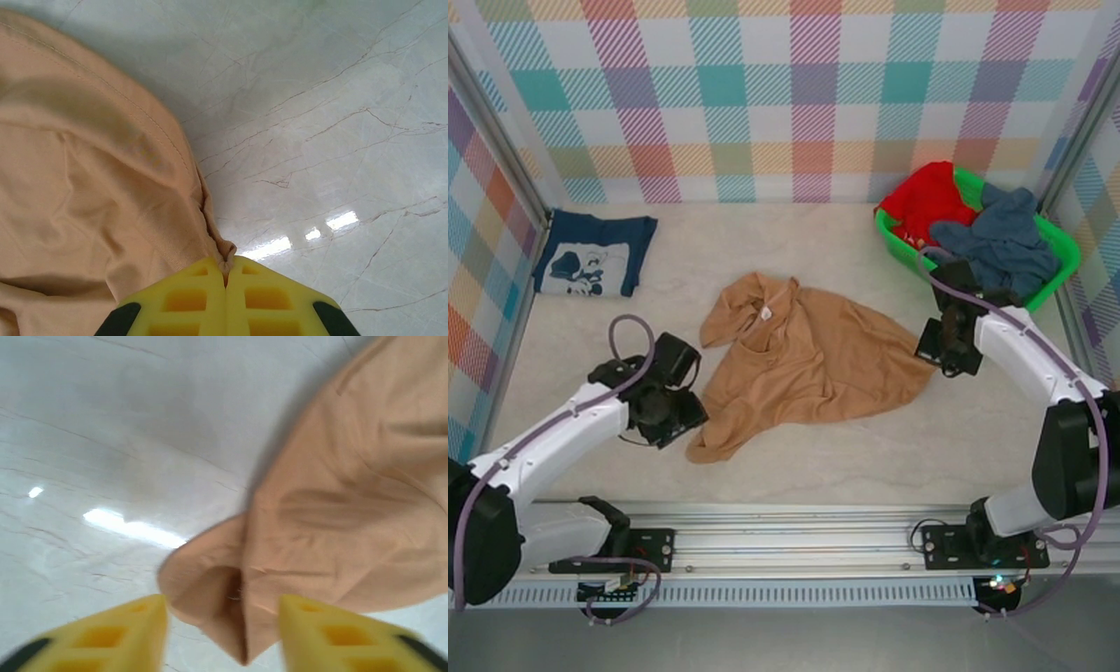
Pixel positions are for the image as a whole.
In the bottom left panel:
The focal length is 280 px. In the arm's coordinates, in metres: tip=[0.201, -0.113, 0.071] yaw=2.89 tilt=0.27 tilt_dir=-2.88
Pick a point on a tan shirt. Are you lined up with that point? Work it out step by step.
Tan shirt: at (231, 602)
Where the gripper would land: (196, 541)
Gap right in the image ≈ 0.018 m
Gap up in the image ≈ -0.040 m
Image right, in the arm's axes = (cos(yaw), sin(yaw)) = (cos(2.89), sin(2.89)) = (-0.969, 0.249)
Image up, in the arm's axes = (-sin(yaw), cos(yaw)) = (-0.249, -0.969)
Move = gap right * image right + gap up * image up = 0.018 * (-0.969, 0.249) + (-0.040) * (-0.249, -0.969) = (-0.007, 0.043) m
Target = tip + move = (0.201, -0.113) + (-0.007, 0.043) = (0.194, -0.070) m
Length of the move = sqrt((-0.007)^2 + 0.043^2) = 0.044 m
Lined up (within 0.02 m)? 0.044 >= 0.02, so no
